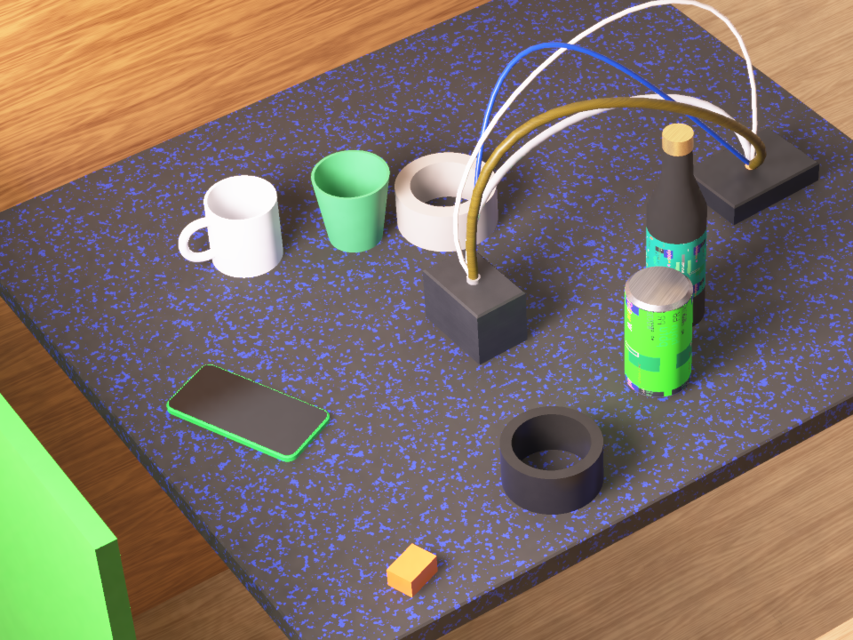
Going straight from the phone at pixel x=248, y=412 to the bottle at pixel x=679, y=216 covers 47 cm.
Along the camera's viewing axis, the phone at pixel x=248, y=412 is 256 cm out.
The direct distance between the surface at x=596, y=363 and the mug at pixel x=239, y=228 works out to 40 cm.
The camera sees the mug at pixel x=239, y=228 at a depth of 268 cm.
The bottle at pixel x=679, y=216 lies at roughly 253 cm from the camera.
